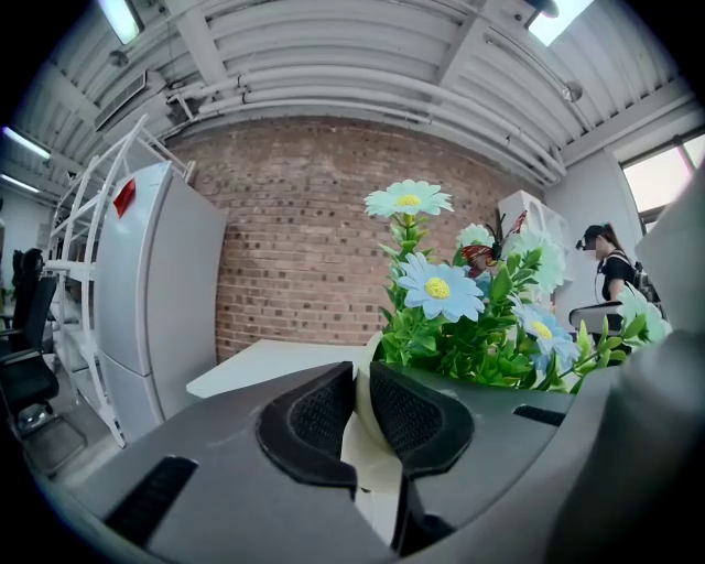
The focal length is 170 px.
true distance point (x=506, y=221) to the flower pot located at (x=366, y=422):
169.4 cm
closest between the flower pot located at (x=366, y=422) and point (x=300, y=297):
the flower pot located at (x=366, y=422)
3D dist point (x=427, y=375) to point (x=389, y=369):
2.2 cm
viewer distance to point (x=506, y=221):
106.7 cm
